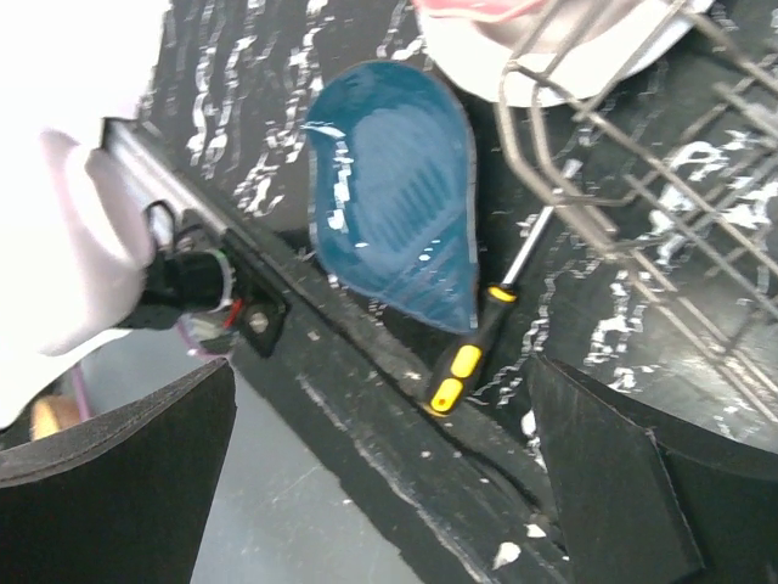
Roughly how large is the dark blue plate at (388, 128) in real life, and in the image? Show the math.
Physical size ≈ 16.6 cm
Opposite edges: (387, 62), (393, 305)
Apparent size = sqrt((393 - 387)^2 + (305 - 62)^2) = 243 px
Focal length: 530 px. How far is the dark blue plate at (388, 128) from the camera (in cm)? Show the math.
Depth = focal length * physical size / apparent size = 530 * 16.6 / 243 = 36.2 cm
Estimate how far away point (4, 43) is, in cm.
56.5
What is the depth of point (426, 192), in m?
0.363
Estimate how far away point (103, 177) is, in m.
0.225
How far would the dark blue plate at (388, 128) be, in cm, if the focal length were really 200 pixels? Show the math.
Depth = focal length * physical size / apparent size = 200 * 16.6 / 243 = 13.7 cm
